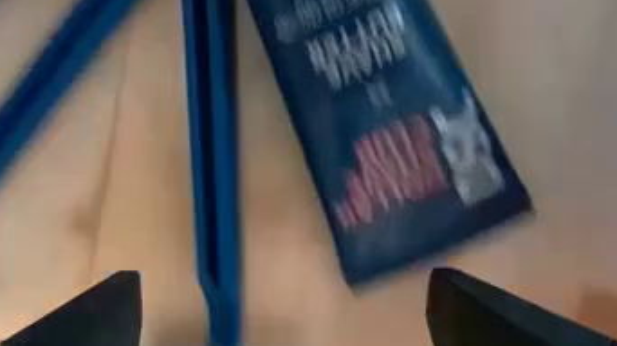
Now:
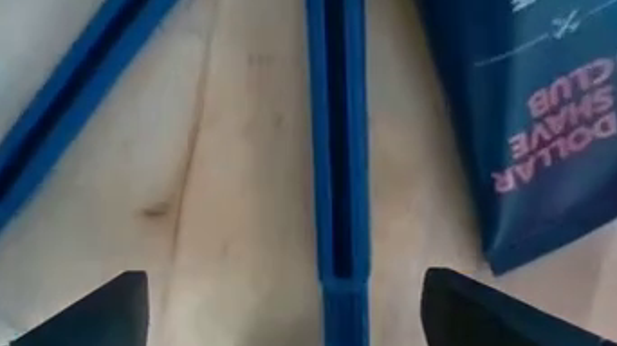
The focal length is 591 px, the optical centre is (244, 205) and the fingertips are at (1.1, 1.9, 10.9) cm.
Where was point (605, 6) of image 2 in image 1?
[413, 73]
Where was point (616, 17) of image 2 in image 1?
[424, 81]
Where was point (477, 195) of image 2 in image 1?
[332, 228]
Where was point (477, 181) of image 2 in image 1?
[329, 214]
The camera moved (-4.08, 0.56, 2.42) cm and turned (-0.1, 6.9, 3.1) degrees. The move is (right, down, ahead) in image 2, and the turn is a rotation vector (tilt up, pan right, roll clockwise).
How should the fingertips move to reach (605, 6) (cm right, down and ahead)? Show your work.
In image 1: (413, 73)
Lens distortion: small
Corrected for the turn = (413, 73) rotated by (0.1, -6.9, -3.1) degrees = (331, 68)
Shift in x = 331 − 605 = -274 px
Pixels from centre = 331 − 244 = 87 px
Depth = (focal length × move right − pixels from centre × move ahead) ÷ shift = (591 × (-4.08) − 87 × 2.42) ÷ (-274) = (-2411.28 − 210.54) ÷ (-274) = -2621.82 ÷ (-274) = 9.6 cm
Right of the camera = (x − centre x) × depth ÷ focal length = (605 − 244) × 9.6 ÷ 591 = 5.9 cm
Down from the camera = (y − centre y) × depth ÷ focal length = (6 − 205) × 9.6 ÷ 591 = -3.2 cm
From the fingertips = (right, down, depth) − fingertips = (5.9, -3.2, 9.6) − (1.1, 1.9, 10.9) = (4.8, -5.1, -1.3) cm
Is that point where the fingertips would close? no
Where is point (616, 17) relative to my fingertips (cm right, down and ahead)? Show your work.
In image 1: (424, 81)
Lens distortion: small
Corrected for the turn = (424, 81) rotated by (0.1, -6.9, -3.1) degrees = (342, 76)
Shift in x = 342 − 616 = -274 px
Pixels from centre = 342 − 244 = 98 px
Depth = (focal length × move right − pixels from centre × move ahead) ÷ shift = (591 × (-4.08) − 98 × 2.42) ÷ (-274) = (-2411.28 − 237.16) ÷ (-274) = -2648.44 ÷ (-274) = 9.7 cm
Right of the camera = (x − centre x) × depth ÷ focal length = (616 − 244) × 9.7 ÷ 591 = 6.1 cm
Down from the camera = (y − centre y) × depth ÷ focal length = (17 − 205) × 9.7 ÷ 591 = -3.1 cm
From the fingertips = (right, down, depth) − fingertips = (6.1, -3.1, 9.7) − (1.1, 1.9, 10.9) = (5.0, -5.0, -1.2) cm
Is that point where the fingertips would close? no
